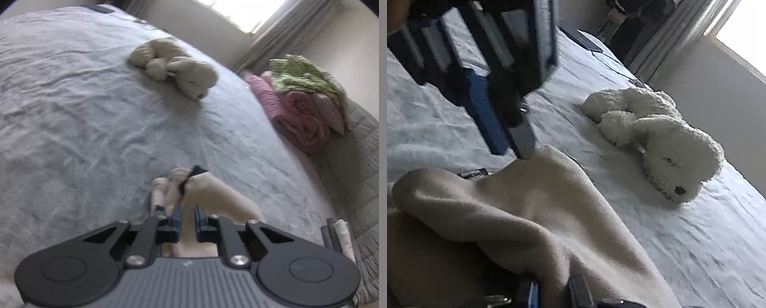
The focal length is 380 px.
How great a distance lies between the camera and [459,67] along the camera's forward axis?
213 mm

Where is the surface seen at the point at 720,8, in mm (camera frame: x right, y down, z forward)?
(1052, -1069, 2516)

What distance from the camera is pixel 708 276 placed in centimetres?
45.5

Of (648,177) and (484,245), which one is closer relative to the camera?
(484,245)

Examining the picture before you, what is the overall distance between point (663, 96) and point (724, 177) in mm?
446

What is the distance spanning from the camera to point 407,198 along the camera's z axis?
0.161 m

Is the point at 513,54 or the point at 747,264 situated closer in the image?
the point at 513,54

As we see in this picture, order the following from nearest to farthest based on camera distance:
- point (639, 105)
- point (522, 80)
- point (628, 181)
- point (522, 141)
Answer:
point (522, 80) → point (522, 141) → point (628, 181) → point (639, 105)

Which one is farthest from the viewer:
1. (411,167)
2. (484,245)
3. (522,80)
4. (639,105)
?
(639,105)

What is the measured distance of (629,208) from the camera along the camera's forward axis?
1.544 ft

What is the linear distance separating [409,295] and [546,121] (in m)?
0.402

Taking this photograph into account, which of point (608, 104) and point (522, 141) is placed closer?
point (522, 141)

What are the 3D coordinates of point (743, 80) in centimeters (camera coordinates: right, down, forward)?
(114.2, -52.3, 243.4)

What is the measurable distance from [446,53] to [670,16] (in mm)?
2599

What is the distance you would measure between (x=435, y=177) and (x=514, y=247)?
5.6 cm

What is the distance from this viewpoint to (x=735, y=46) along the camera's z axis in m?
2.577

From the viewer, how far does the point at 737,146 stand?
95.21 inches

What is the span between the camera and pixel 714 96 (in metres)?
2.514

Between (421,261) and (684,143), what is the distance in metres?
0.515

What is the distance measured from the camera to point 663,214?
53.7 cm

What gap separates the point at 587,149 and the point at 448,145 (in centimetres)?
25.4

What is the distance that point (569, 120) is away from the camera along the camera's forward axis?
1.984ft

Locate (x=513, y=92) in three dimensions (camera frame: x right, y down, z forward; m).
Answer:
(-0.031, -0.031, 0.189)
